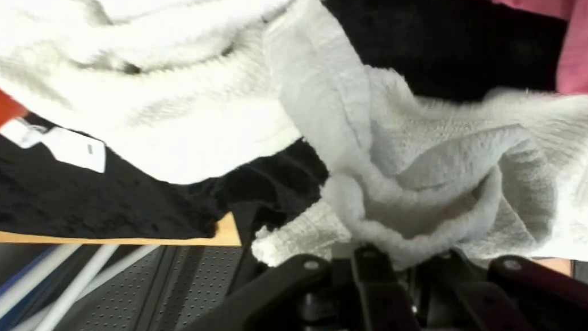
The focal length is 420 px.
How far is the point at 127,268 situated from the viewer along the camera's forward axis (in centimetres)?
116.3

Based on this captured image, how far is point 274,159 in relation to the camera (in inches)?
12.55

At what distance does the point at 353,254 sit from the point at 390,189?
24mm

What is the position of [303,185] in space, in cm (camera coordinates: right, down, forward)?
(0.8, 1.6, 32.3)

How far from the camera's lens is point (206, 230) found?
37.4cm

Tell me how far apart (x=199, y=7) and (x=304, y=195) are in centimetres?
16.0

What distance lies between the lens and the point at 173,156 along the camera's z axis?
32.0 centimetres

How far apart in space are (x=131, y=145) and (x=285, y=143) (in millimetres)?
112

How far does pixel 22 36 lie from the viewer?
261 mm

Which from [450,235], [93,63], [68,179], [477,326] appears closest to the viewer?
[477,326]

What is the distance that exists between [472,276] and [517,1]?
6.25 inches

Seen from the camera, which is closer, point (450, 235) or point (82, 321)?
point (450, 235)

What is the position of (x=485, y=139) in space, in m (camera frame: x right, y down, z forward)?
(0.063, -0.008, 0.134)

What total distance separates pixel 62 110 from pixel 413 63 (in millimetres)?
225

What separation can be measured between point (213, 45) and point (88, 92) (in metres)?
0.087

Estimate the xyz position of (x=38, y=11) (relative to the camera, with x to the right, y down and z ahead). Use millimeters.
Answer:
(-154, -93, 260)

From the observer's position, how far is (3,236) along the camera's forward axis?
1.491 feet

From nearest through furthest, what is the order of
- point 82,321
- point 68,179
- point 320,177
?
point 320,177, point 68,179, point 82,321

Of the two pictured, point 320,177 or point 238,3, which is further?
point 320,177

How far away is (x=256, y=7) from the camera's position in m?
0.218

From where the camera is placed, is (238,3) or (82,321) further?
(82,321)

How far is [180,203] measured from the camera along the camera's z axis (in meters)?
0.364

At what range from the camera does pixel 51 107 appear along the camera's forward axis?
0.267 meters
